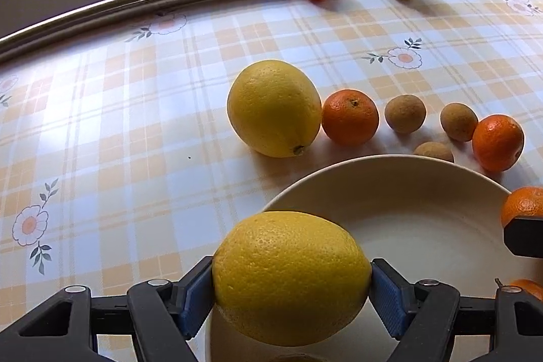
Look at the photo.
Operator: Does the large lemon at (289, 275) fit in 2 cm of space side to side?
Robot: no
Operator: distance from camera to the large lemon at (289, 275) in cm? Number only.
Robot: 12.0
